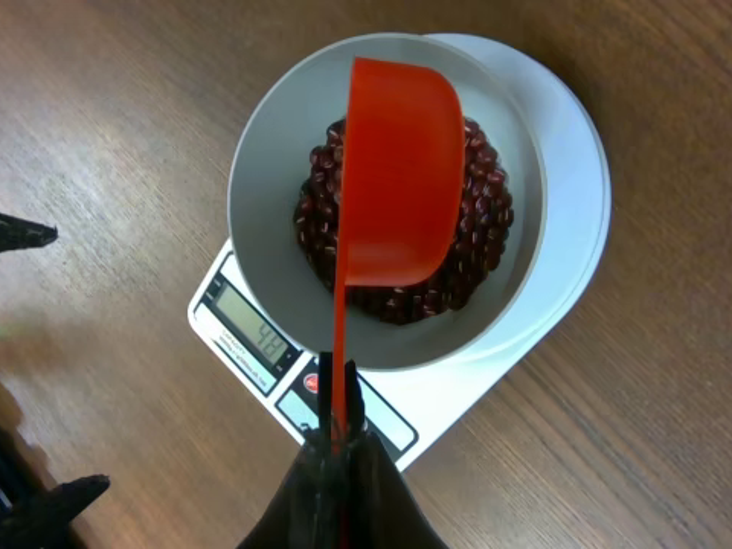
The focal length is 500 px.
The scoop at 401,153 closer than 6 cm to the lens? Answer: No.
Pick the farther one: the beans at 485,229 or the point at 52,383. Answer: The point at 52,383 is the farther one.
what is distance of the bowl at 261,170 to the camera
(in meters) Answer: That's 0.207 m.
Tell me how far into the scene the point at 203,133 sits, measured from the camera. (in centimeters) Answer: 30.1 cm or so.
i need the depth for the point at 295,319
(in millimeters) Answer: 203 mm or so.
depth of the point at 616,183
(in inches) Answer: The camera is 9.0 in from the point at 616,183.
